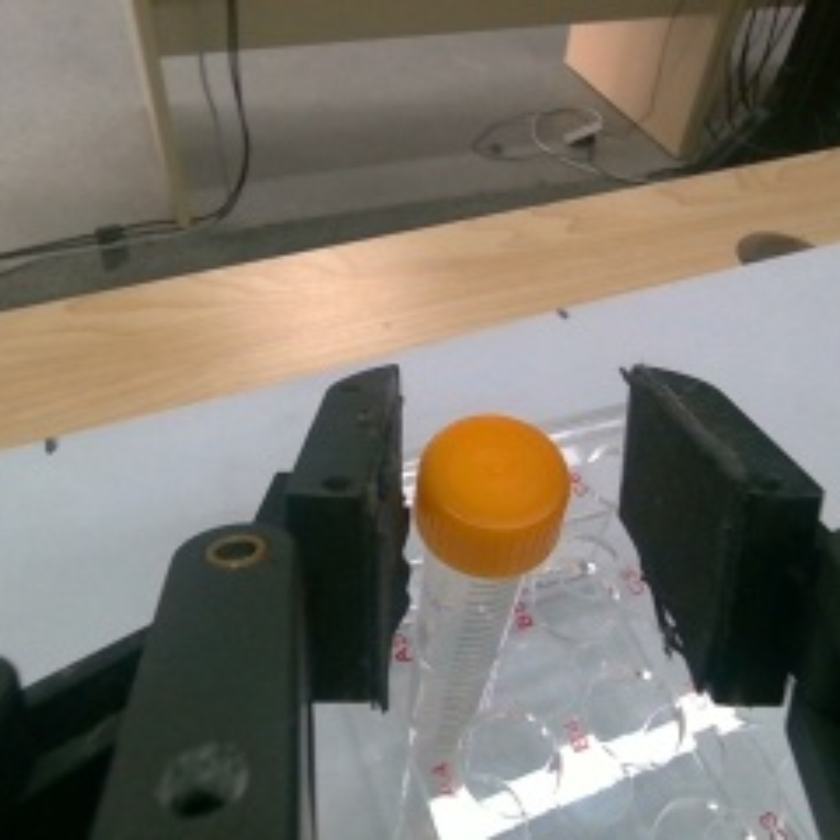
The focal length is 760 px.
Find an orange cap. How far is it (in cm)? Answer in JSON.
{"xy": [491, 474], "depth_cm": 10.2}
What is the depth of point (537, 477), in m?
0.102
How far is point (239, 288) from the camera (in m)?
0.347
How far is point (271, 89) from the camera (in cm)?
192.5
